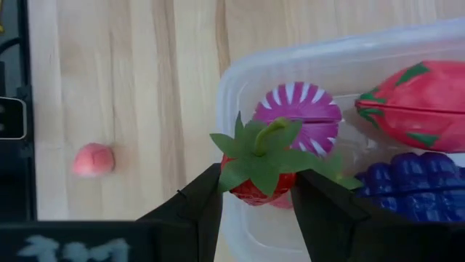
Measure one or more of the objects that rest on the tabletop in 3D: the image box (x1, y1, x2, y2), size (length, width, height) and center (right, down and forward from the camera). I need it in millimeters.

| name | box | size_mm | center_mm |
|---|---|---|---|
| small pink toy | [73, 143, 115, 177] | [28, 21, 28] | [-121, 25, 209] |

